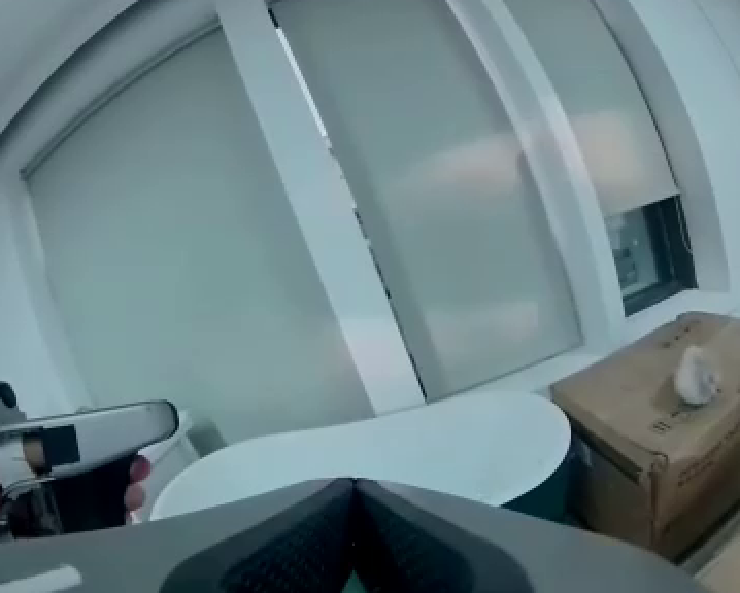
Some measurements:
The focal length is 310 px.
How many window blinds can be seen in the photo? Three blinds
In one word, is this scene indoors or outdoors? Indoors
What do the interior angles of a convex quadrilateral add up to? They add up to 360 degrees.
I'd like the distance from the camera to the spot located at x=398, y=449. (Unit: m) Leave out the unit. 1.16
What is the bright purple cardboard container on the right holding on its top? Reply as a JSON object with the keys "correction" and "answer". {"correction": "The cardboard container is brown, not bright purple.", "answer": "a small whitish object"}
